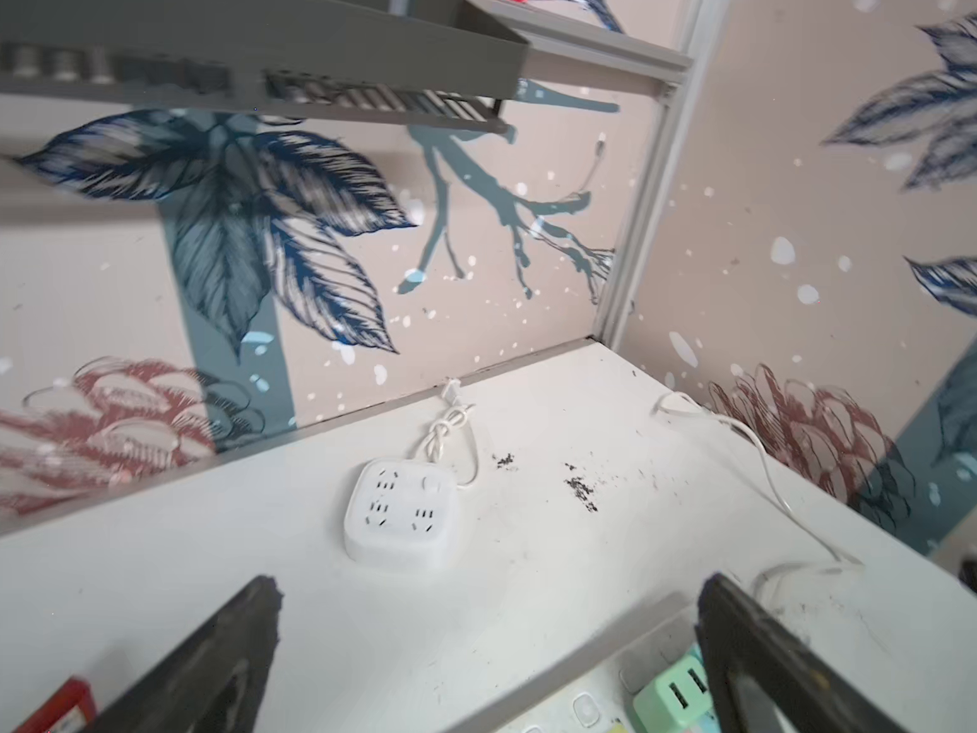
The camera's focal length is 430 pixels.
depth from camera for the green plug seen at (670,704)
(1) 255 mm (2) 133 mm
1
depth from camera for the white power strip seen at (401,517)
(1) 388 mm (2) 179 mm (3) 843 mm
1
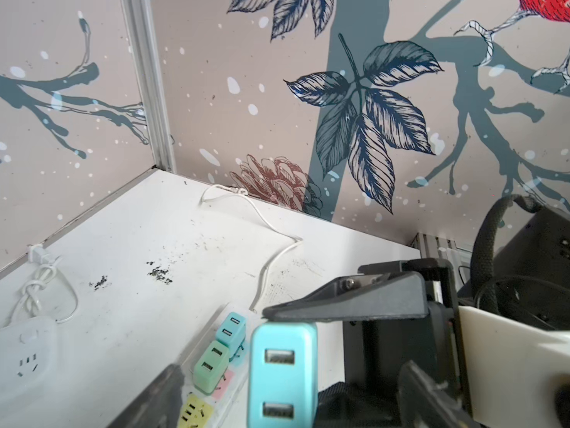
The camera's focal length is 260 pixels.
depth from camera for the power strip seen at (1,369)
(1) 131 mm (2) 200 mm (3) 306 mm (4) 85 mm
3
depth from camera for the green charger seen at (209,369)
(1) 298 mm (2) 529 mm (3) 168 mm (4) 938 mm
1
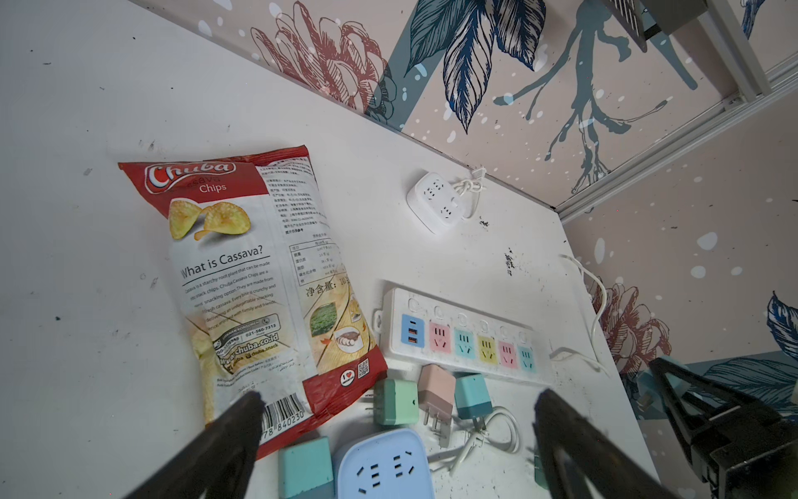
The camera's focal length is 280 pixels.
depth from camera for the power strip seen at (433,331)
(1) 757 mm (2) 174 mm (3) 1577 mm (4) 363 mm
4
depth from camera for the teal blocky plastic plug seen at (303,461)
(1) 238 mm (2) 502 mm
1
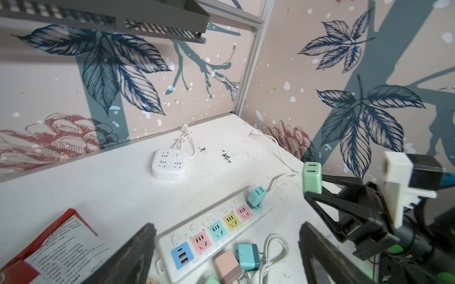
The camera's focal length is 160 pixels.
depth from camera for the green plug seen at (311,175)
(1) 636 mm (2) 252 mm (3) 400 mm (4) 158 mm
2
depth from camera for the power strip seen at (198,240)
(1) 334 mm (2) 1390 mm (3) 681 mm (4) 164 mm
1
